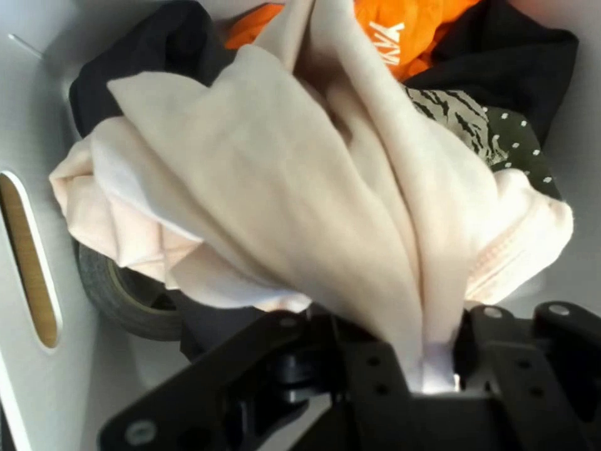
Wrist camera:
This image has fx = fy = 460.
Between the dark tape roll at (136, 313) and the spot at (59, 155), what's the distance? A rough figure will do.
12 cm
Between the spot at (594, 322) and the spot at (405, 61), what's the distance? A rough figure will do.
24 cm
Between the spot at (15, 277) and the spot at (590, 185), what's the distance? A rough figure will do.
37 cm
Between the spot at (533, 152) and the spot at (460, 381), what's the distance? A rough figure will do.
24 cm
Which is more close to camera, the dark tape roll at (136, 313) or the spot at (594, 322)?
the spot at (594, 322)
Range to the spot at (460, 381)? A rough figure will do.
11 cm
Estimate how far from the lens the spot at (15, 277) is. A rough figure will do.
23 cm
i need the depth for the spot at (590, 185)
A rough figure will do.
33 cm
